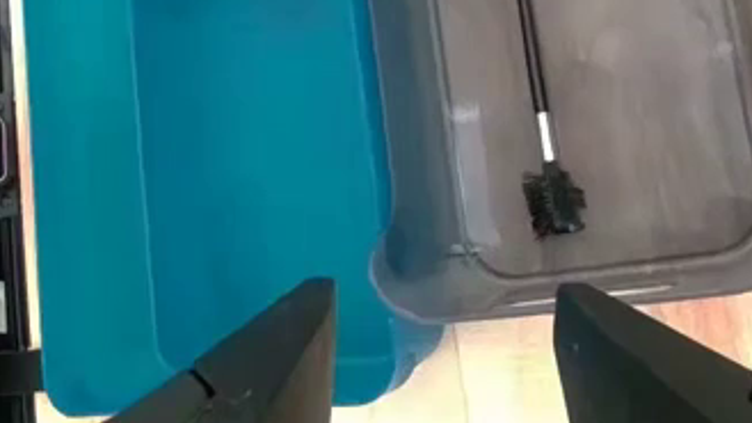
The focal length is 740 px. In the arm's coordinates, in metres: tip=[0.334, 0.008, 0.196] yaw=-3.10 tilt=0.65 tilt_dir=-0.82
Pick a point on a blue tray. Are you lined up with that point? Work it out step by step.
Blue tray: at (218, 110)
Spot straight below the gripper: (636, 285)
Gap right in the image ≈ -0.210 m
Gap up in the image ≈ 0.092 m
Image right, in the arm's axes = (cos(yaw), sin(yaw)) = (cos(-3.10), sin(-3.10)) = (-0.999, -0.042)
Image up, in the arm's axes = (-sin(yaw), cos(yaw)) = (0.042, -0.999)
Move = gap right · image right + gap up · image up = -0.210 · (-0.999, -0.042) + 0.092 · (0.042, -0.999) = (0.214, -0.083) m
New position = tip + move = (0.334, 0.008) + (0.214, -0.083) = (0.548, -0.075) m
Length of the move = √(0.214² + (-0.083)²) = 0.230 m
Lined up (within 0.02 m)? 0.230 ≥ 0.02, so no
